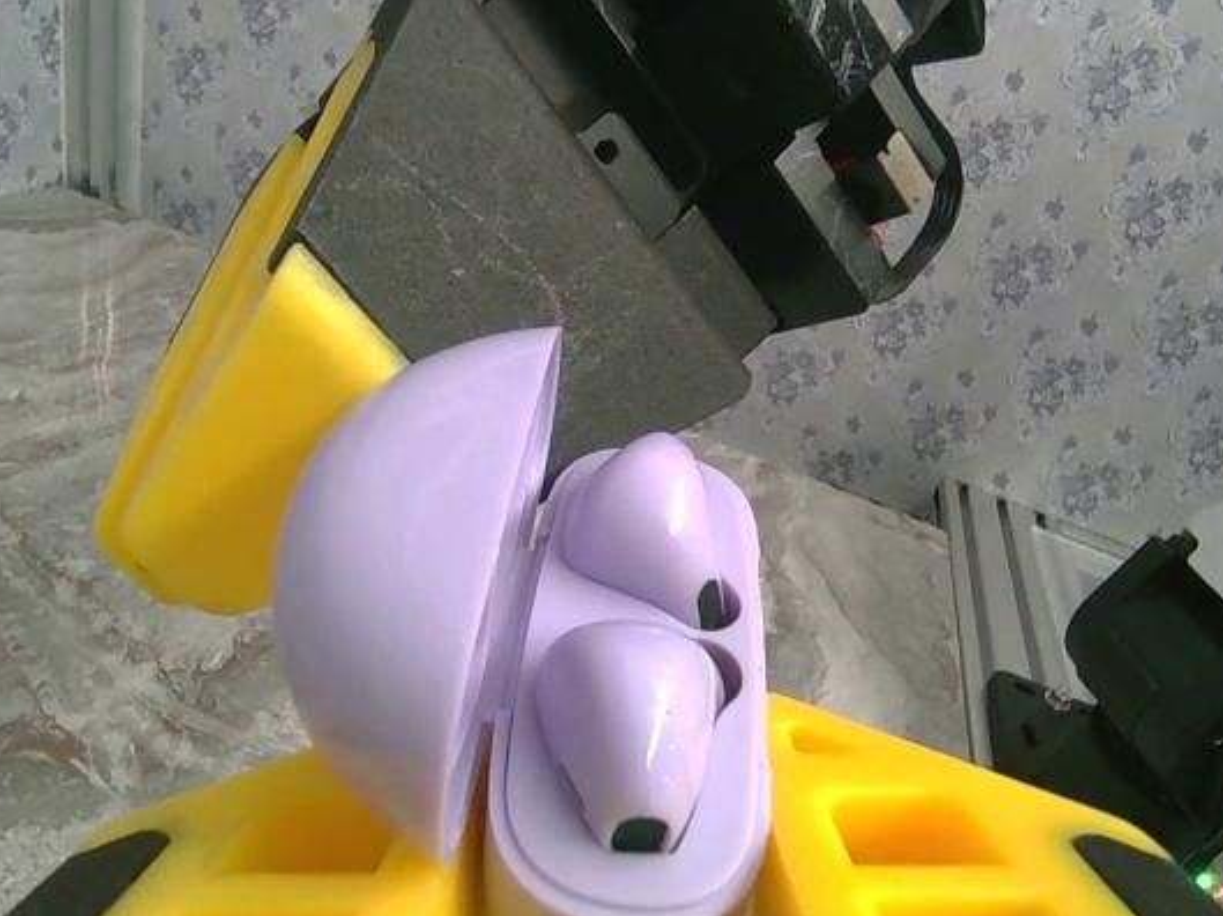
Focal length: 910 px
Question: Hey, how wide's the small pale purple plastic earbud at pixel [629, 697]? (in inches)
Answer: 0.5

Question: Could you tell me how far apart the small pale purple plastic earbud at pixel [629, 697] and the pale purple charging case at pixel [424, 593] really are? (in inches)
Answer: 0.6

